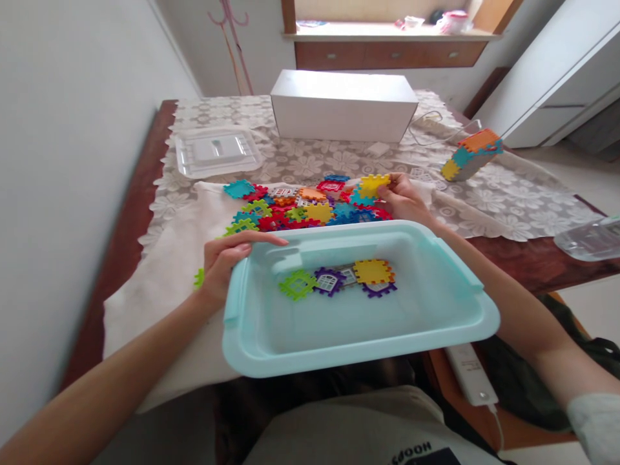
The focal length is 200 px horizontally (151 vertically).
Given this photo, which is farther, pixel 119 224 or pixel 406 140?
pixel 406 140

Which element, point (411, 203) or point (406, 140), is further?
point (406, 140)

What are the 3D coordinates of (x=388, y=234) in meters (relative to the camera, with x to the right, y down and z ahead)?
(0.115, 0.003, 0.285)

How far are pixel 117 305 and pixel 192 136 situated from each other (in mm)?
541

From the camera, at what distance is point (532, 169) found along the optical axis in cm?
47.9

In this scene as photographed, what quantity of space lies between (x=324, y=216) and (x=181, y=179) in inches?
13.87

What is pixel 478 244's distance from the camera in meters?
0.377

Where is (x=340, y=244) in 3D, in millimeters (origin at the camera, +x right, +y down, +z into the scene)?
(46, 22, 293)

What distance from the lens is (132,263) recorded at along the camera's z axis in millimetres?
378

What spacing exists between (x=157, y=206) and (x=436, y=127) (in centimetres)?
79.3

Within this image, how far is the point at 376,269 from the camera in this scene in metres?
0.321

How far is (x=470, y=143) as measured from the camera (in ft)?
1.255

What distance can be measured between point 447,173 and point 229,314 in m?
0.564

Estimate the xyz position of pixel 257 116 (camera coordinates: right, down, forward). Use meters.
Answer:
(-0.159, -0.480, 0.643)

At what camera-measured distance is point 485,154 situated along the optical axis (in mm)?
377

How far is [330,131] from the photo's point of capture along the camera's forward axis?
552 millimetres

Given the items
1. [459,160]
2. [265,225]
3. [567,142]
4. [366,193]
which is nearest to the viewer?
[366,193]

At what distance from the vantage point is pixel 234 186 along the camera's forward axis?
0.424 meters

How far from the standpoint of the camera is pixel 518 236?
37.8 cm

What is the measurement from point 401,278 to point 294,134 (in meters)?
0.564

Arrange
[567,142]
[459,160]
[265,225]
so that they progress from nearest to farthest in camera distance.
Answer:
[265,225] < [459,160] < [567,142]

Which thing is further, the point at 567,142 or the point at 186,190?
the point at 567,142

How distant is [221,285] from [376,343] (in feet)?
0.536
